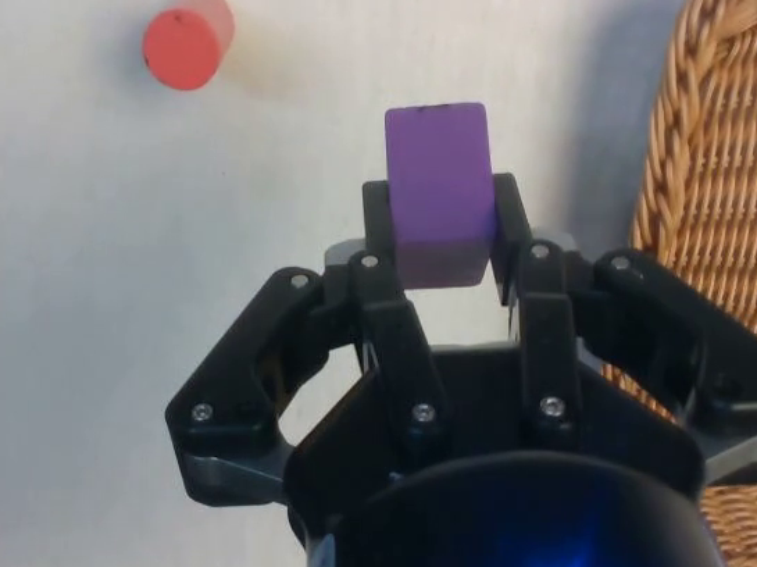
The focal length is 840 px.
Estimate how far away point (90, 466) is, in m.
0.482
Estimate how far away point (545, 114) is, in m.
0.388
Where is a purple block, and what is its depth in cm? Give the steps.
Pixel: (447, 214)
Opposite edges: (434, 105), (449, 285)
Size in the image = sqrt((449 - 434)^2 + (285 - 105)^2) = 181 px
Real size ≈ 4.5 cm
Distance from the camera = focal length * real size / size in the image = 840 * 4.5 / 181 = 20.9 cm
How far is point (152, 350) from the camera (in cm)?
44.5
